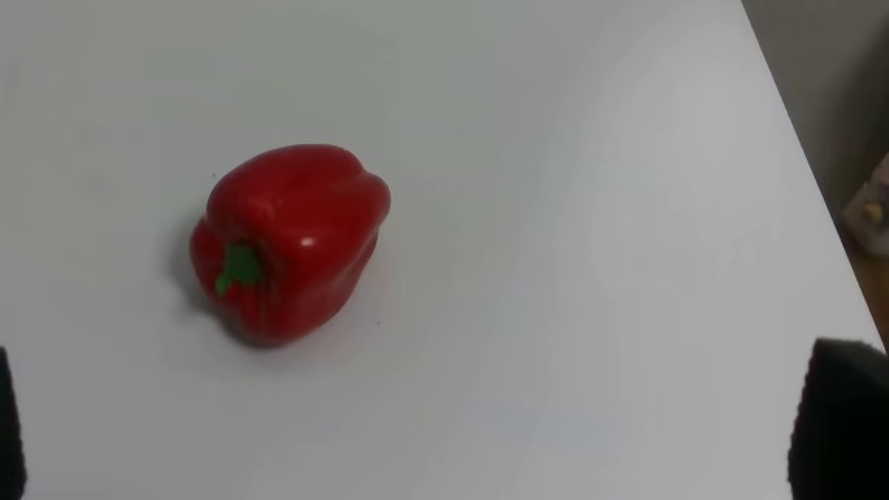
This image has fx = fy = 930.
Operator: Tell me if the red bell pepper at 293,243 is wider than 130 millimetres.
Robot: no
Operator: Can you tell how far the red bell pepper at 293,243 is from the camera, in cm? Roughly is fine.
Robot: 37 centimetres
